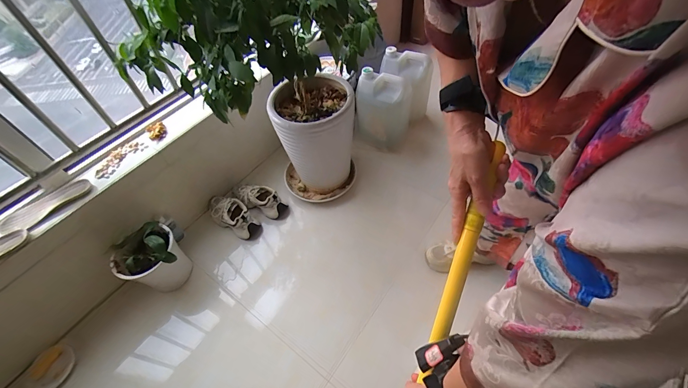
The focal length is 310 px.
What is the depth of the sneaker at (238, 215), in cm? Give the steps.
Edges: (209, 201), (259, 232)
Actual size parallel to the image plane ≈ 24.0 cm
Apparent size = sqrt((259 - 209)^2 + (232 - 201)^2) = 59 px
Depth = focal length * actual size / apparent size = 310 * 24.0 / 59 = 126.1 cm
